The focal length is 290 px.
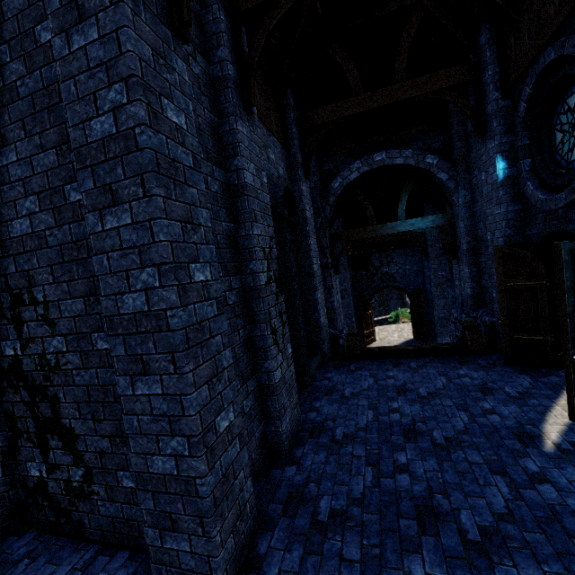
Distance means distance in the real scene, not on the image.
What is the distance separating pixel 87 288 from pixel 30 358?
1296 mm

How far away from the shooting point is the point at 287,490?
12.3ft

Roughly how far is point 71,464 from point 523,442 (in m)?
5.84

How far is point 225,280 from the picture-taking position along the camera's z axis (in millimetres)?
3807

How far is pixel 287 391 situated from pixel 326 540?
2.02 meters

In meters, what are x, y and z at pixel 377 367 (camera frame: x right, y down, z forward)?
(2.33, 2.05, 7.41)

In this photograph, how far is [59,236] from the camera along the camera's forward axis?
120 inches

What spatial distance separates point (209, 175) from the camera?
3.73 metres

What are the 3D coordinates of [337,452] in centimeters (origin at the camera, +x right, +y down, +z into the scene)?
(75, 248, 433)

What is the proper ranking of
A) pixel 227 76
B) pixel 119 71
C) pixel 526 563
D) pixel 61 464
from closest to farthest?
pixel 119 71 → pixel 526 563 → pixel 61 464 → pixel 227 76

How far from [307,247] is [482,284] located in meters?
5.78

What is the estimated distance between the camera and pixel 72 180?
9.59 ft

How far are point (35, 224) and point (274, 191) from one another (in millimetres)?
3922

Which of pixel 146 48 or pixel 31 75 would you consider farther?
pixel 31 75

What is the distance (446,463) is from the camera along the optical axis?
3.80m

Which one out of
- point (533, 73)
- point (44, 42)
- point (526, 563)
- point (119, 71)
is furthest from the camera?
point (533, 73)

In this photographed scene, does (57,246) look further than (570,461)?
No

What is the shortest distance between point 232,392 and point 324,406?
3.26 meters

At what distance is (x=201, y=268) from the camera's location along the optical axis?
2807 mm

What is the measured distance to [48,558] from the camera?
324cm

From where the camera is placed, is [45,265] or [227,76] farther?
[227,76]

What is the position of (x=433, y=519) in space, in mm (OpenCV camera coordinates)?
(1544, 2457, 3041)

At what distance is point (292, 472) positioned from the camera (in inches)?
159
